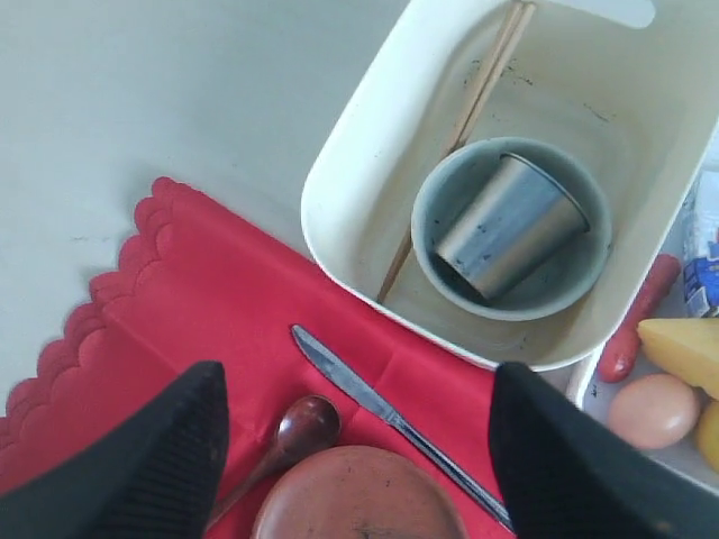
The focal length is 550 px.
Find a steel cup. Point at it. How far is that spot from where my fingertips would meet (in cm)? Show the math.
Where the fingertips would meet: at (364, 402), depth: about 12.0 cm
Steel cup: at (507, 225), depth: about 34.8 cm
Forward = object depth - fingertip depth = 34.8 - 12.0 = 22.8 cm
Right of the fingertips: about 9.3 cm
Down from the fingertips: about -4.7 cm
Straight-line distance = sqrt(forward^2 + right^2 + down^2) = sqrt(22.8^2 + 9.3^2 + (-4.7)^2) = 25.1 cm
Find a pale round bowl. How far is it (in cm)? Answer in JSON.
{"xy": [428, 229], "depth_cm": 39.0}
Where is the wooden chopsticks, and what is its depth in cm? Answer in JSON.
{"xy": [471, 103], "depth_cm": 45.2}
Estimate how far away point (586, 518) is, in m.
0.08
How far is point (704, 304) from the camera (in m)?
0.33
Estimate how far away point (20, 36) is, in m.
0.56
